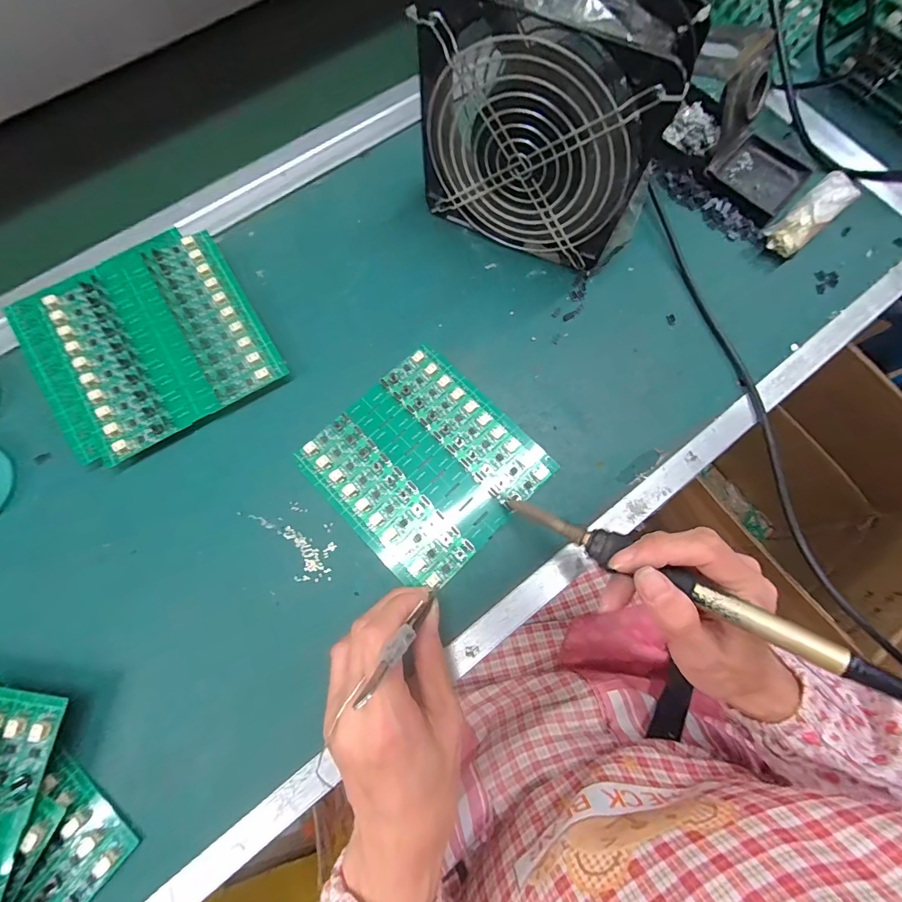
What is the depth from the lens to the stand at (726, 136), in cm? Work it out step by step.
Opposite edges: (706, 40), (813, 238)
Physical size across the line of sight ≈ 18.0 cm
Size in pixels = √((813 - 706)² + (238 - 40)²) = 225 px
Focal length ≈ 420 px
Distance = focal length × physical size / size in pixels = 420 × 18.0 / 225 = 33.6 cm
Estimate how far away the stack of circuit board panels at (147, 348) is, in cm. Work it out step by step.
Opposite edges: (43, 393), (243, 291)
Physical size across the line of sight ≈ 16.6 cm
Size in pixels = √((243 - 43)² + (393 - 291)²) = 225 px
Distance = focal length × physical size / size in pixels = 420 × 16.6 / 225 = 31.0 cm
